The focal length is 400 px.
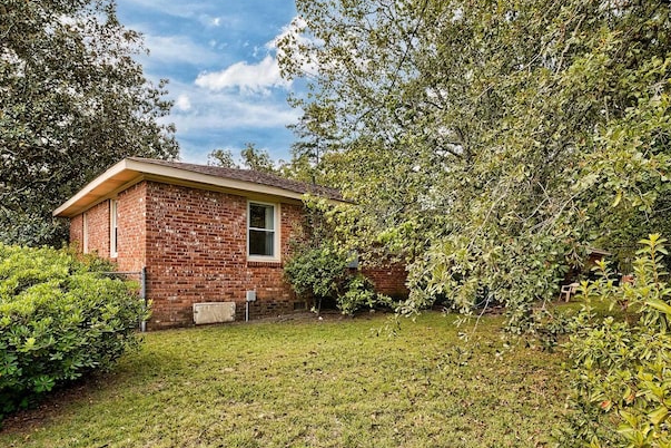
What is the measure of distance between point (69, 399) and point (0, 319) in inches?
50.3

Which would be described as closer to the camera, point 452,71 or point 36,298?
point 36,298

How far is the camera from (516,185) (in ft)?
9.59

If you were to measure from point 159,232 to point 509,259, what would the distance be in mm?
7507

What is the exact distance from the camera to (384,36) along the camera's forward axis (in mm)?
8191

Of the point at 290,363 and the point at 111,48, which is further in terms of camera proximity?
the point at 111,48

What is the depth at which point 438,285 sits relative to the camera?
250 centimetres

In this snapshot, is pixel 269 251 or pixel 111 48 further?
pixel 111 48

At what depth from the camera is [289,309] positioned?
1021 cm

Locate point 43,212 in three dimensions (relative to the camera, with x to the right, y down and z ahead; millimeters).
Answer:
(-10736, -431, 14904)

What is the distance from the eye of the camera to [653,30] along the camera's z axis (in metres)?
3.72

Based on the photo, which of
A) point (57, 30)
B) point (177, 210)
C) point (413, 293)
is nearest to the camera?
point (413, 293)

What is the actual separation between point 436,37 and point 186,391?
649cm

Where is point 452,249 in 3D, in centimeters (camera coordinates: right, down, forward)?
(76, 16, 261)

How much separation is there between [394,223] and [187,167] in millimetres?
6217

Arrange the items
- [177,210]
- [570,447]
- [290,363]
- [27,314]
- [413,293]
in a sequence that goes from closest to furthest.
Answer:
1. [570,447]
2. [413,293]
3. [27,314]
4. [290,363]
5. [177,210]

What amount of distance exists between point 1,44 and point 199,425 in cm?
1457

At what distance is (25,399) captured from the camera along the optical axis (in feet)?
13.0

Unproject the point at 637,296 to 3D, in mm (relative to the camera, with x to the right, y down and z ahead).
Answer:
(1281, 310, 1701)

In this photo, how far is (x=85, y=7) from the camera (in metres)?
14.8

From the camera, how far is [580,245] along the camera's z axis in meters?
2.71

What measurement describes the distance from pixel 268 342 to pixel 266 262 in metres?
3.26

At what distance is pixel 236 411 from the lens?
393 cm
